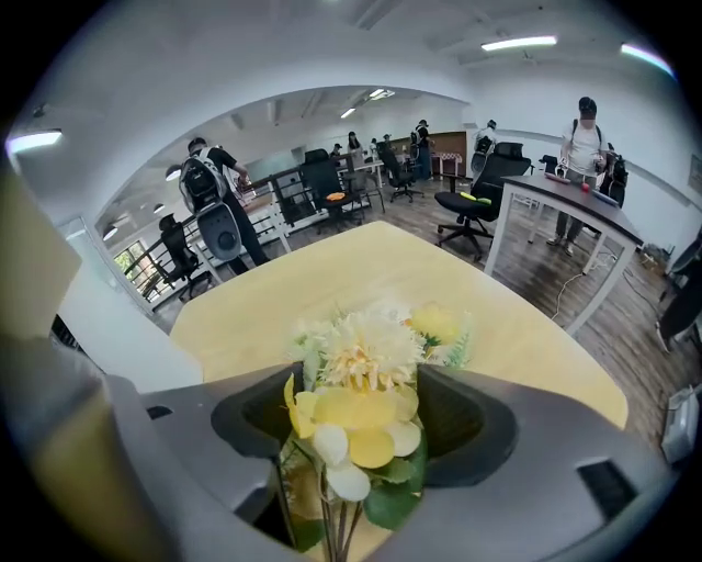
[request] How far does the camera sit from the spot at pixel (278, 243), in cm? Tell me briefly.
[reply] In camera coordinates, the spot at pixel (278, 243) has a depth of 265.2 cm.
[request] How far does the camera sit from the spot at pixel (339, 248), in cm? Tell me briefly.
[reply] In camera coordinates, the spot at pixel (339, 248) has a depth of 38.3 cm.
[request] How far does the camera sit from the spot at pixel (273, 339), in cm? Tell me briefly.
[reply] In camera coordinates, the spot at pixel (273, 339) has a depth of 22.8 cm.
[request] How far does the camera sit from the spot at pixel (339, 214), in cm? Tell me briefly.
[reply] In camera coordinates, the spot at pixel (339, 214) has a depth of 253.3 cm.
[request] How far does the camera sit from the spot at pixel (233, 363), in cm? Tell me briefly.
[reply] In camera coordinates, the spot at pixel (233, 363) has a depth of 20.0 cm.
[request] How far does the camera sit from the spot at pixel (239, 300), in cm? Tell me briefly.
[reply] In camera coordinates, the spot at pixel (239, 300) has a depth of 30.9 cm.
